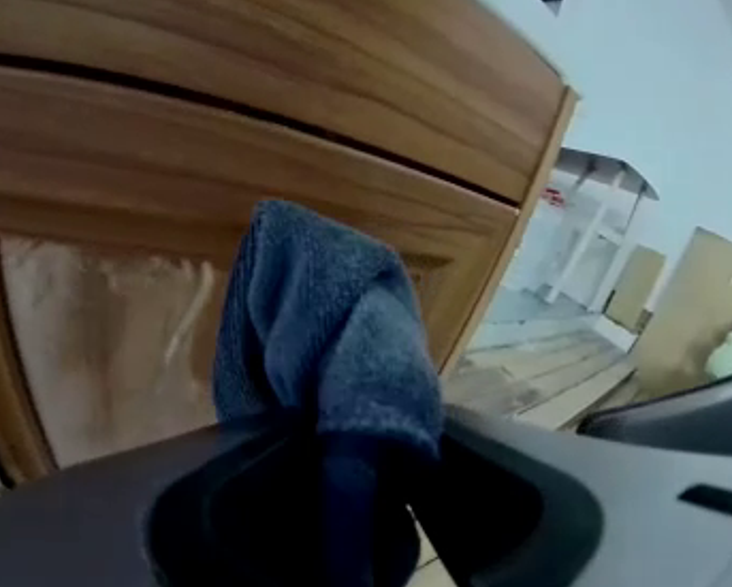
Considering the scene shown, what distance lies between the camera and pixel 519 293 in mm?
1472

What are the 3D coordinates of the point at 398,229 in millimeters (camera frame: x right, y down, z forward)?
(13, -26, 131)

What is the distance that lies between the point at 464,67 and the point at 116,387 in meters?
0.196

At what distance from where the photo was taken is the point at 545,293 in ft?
5.078

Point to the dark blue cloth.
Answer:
(321, 323)

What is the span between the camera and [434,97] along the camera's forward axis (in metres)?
0.106

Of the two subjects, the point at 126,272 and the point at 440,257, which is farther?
the point at 440,257

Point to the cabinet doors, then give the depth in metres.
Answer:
(107, 327), 0.102 metres

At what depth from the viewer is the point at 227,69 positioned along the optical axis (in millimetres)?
72

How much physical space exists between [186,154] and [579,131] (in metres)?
2.529

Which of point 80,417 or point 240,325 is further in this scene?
point 80,417

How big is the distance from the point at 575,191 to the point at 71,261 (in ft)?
6.831

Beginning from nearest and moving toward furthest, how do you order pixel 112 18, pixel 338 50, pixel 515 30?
1. pixel 112 18
2. pixel 338 50
3. pixel 515 30

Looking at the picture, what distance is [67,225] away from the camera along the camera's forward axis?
0.074 m

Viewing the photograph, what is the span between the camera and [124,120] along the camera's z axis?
6.7 cm

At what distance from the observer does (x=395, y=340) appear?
3.22 inches

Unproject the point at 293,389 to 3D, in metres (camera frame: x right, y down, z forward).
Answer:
(-0.019, 0.026, 0.083)

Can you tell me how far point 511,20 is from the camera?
0.335ft

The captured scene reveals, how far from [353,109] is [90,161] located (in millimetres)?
82
